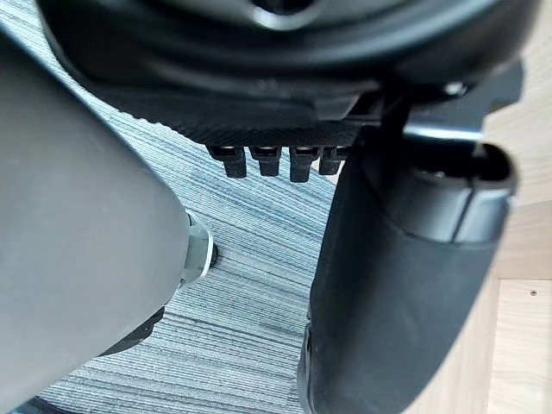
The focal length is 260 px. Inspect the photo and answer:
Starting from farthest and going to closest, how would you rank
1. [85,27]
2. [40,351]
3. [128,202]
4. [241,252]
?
[241,252] → [128,202] → [40,351] → [85,27]

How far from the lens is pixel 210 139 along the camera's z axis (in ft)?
0.26

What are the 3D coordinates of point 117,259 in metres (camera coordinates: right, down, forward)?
(-0.055, 0.013, 0.084)

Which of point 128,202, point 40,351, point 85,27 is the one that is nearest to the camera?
point 85,27

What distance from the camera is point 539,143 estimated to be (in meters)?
0.28

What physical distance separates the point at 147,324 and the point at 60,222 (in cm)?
13.4

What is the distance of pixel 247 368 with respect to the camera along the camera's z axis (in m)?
0.48

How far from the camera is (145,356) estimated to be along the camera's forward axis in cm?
42.1

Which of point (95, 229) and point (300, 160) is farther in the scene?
point (300, 160)

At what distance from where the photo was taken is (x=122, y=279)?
0.09 m

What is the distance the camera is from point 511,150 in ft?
0.99

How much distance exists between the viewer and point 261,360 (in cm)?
49.1

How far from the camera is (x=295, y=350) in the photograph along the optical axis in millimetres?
519

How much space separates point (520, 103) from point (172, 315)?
21.50 inches

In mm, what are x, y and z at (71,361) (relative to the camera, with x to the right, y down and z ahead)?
(-66, 43, 78)

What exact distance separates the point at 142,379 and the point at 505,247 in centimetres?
67.6

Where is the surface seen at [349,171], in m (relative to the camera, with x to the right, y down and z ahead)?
(0.013, -0.010, 0.055)

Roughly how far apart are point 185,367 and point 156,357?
0.05m

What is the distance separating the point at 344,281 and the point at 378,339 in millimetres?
14

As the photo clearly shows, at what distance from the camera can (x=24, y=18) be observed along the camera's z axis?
405mm

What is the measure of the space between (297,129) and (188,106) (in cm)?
2.6

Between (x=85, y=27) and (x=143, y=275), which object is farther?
(x=143, y=275)

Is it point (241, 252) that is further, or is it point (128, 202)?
point (241, 252)
